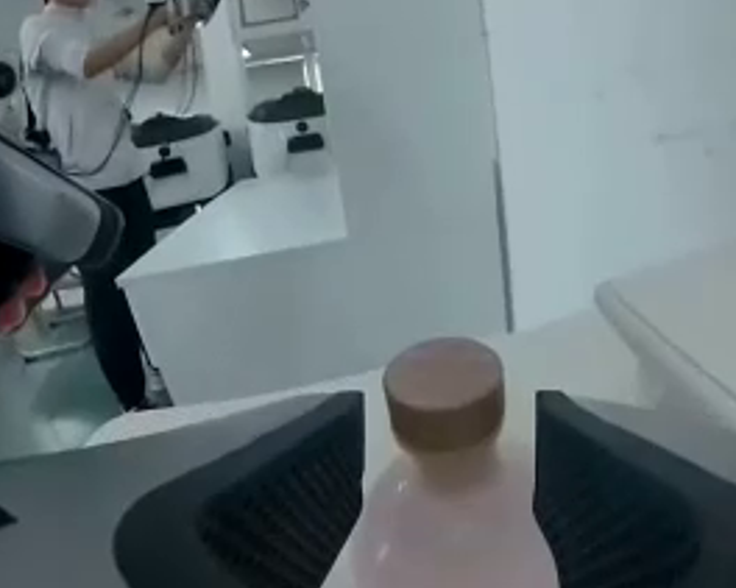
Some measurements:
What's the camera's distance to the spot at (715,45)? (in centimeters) 17.7 cm or so.
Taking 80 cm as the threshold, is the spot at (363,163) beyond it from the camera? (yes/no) No.
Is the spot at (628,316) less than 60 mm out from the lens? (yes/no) No.
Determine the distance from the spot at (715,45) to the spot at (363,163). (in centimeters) About 45.8 cm.
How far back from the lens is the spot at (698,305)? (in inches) Close to 5.1 in.
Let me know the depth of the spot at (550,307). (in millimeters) It's roughly 531 mm from the lens.
